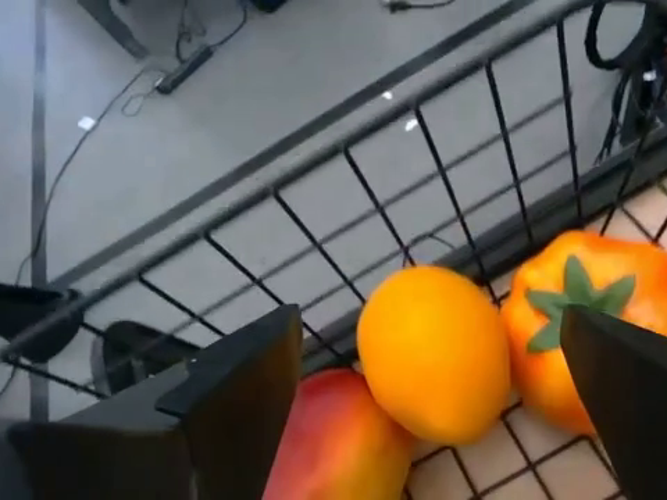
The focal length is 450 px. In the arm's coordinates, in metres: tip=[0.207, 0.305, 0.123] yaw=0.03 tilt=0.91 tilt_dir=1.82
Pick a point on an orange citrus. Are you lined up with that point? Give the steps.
Orange citrus: at (434, 353)
Going straight down, the gripper lands at: (465, 387)
Gap right in the image ≈ -0.010 m
Gap up in the image ≈ 0.010 m
Image right, in the arm's axes = (cos(yaw), sin(yaw)) = (cos(0.03), sin(0.03)) = (1.000, 0.030)
Image up, in the arm's axes = (-sin(yaw), cos(yaw)) = (-0.030, 1.000)
Move = gap right × image right + gap up × image up = -0.010 × (1.000, 0.030) + 0.010 × (-0.030, 1.000) = (-0.010, 0.010) m
New position = tip + move = (0.207, 0.305) + (-0.010, 0.010) = (0.197, 0.315) m
Distance to move = √((-0.010)² + 0.010²) = 0.014 m
Lined up (within 0.02 m)? 0.014 < 0.02, so yes
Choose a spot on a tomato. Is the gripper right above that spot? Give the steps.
Tomato: at (660, 295)
Going straight down, the gripper lands at: (465, 387)
Gap right in the image ≈ 0.071 m
Gap up in the image ≈ 0.030 m
Image right, in the arm's axes = (cos(yaw), sin(yaw)) = (cos(0.03), sin(0.03)) = (1.000, 0.030)
Image up, in the arm's axes = (-sin(yaw), cos(yaw)) = (-0.030, 1.000)
Move = gap right × image right + gap up × image up = 0.071 × (1.000, 0.030) + 0.030 × (-0.030, 1.000) = (0.070, 0.032) m
New position = tip + move = (0.207, 0.305) + (0.070, 0.032) = (0.277, 0.337) m
Distance to move = √(0.070² + 0.032²) = 0.077 m
Lined up (within 0.02 m)? 0.077 ≥ 0.02, so no
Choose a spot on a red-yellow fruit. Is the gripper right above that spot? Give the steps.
Red-yellow fruit: at (341, 438)
Going straight down, the gripper lands at: (465, 387)
Gap right in the image ≈ -0.050 m
Gap up in the image ≈ -0.012 m
Image right, in the arm's axes = (cos(yaw), sin(yaw)) = (cos(0.03), sin(0.03)) = (1.000, 0.030)
Image up, in the arm's axes = (-sin(yaw), cos(yaw)) = (-0.030, 1.000)
Move = gap right × image right + gap up × image up = -0.050 × (1.000, 0.030) + (-0.012) × (-0.030, 1.000) = (-0.050, -0.013) m
New position = tip + move = (0.207, 0.305) + (-0.050, -0.013) = (0.157, 0.292) m
Distance to move = √((-0.050)² + (-0.013)²) = 0.052 m
Lined up (within 0.02 m)? 0.052 ≥ 0.02, so no
